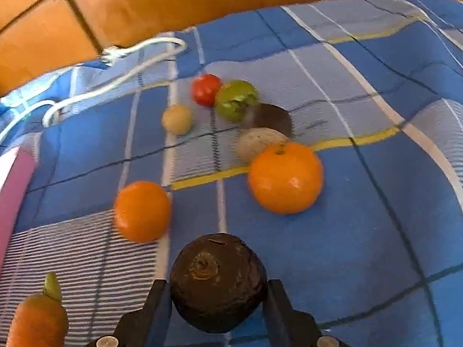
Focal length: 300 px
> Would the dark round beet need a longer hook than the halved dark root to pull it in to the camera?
no
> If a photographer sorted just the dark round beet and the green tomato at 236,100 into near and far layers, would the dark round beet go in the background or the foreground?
the foreground
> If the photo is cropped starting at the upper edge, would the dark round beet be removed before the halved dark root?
no
